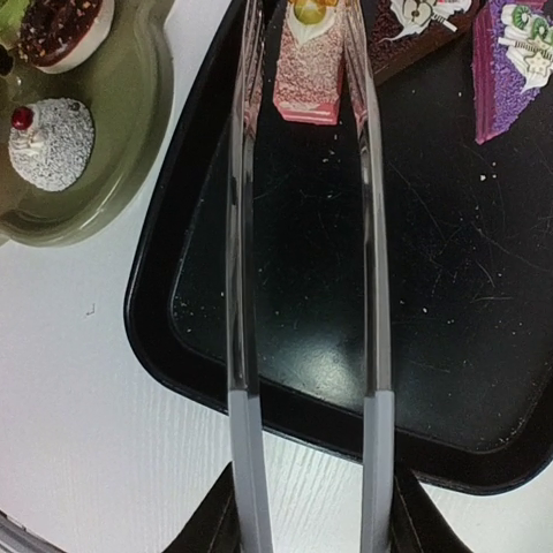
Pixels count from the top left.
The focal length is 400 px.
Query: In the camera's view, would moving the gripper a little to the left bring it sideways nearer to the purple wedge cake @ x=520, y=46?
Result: No.
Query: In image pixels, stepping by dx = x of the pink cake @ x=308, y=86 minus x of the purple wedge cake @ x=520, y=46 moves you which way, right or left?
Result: Left.
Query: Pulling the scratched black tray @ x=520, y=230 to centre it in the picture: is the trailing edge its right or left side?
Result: Right.
